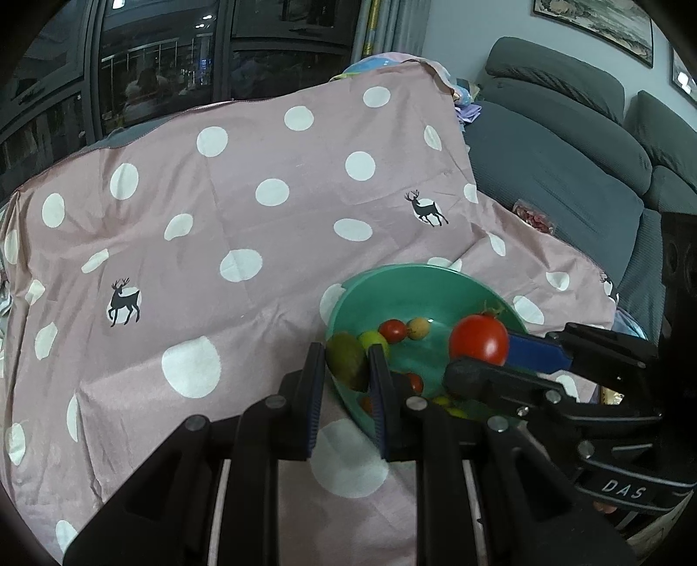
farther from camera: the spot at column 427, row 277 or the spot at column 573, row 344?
The spot at column 427, row 277.

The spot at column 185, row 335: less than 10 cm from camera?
No.

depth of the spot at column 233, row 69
Around 85.6 cm.

